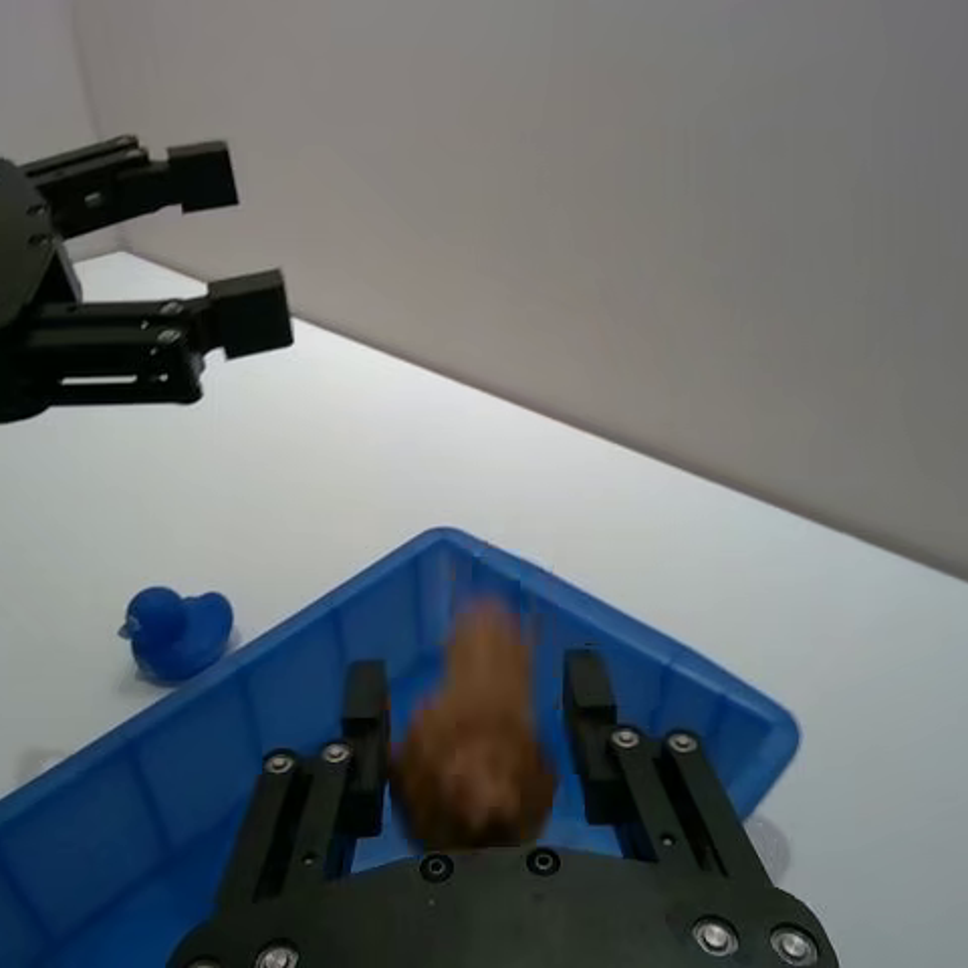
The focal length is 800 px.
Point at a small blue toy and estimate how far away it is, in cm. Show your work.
Pixel: (180, 634)
Edge pixels: (120, 629), (226, 641)
Apparent size = √((226 − 120)² + (641 − 629)²) = 107 px
True size ≈ 4.9 cm
Depth = focal length × true size / apparent size = 800 × 4.9 / 107 = 36.6 cm
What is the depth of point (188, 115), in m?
0.750
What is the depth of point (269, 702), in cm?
31.6
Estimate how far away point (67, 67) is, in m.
0.825
